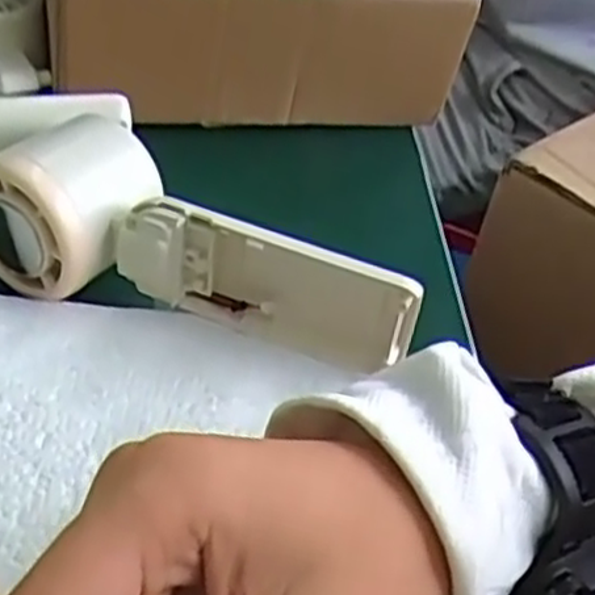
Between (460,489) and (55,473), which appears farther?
(55,473)

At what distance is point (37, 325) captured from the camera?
1.066 feet

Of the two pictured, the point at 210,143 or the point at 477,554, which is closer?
the point at 477,554

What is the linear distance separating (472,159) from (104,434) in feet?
2.117

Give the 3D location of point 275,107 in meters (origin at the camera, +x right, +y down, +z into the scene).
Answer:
(-0.011, -0.092, 0.445)

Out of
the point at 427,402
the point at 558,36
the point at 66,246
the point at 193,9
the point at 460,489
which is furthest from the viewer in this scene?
the point at 558,36

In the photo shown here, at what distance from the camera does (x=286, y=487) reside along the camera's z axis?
0.202m

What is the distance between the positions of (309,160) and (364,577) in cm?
29.9

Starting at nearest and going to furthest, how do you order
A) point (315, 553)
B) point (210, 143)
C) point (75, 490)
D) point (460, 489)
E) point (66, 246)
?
1. point (315, 553)
2. point (460, 489)
3. point (75, 490)
4. point (66, 246)
5. point (210, 143)

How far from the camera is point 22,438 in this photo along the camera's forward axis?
28.7 centimetres

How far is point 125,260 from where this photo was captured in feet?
1.090

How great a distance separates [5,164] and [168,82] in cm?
13.5

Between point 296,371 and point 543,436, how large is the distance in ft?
0.337

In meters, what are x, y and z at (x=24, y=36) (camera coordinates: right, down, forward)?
(-0.125, -0.120, 0.417)

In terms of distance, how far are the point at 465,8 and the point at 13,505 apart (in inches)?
12.15

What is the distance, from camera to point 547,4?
87.2 cm

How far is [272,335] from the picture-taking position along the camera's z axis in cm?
33.9

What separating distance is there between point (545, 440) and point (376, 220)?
0.241 meters

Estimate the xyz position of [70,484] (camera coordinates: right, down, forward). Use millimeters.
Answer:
(-70, 57, 278)

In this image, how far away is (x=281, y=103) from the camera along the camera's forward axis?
1.460ft

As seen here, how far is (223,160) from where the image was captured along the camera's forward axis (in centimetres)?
46.2

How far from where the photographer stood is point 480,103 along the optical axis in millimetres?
858

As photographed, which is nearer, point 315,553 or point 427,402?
point 315,553
